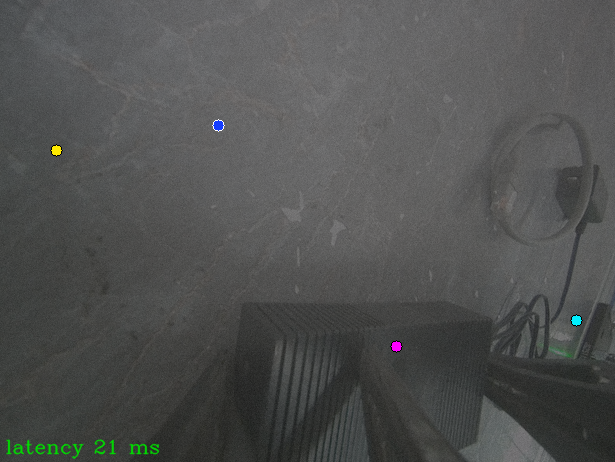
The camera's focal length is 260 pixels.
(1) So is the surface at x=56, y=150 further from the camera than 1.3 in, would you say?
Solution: Yes
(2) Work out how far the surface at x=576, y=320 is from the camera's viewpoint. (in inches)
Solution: Around 13.4 in
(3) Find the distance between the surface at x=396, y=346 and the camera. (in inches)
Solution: Around 4.2 in
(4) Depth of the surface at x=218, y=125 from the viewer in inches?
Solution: Around 3.5 in
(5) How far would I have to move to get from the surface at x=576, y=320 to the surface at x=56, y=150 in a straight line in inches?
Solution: Around 19.7 in
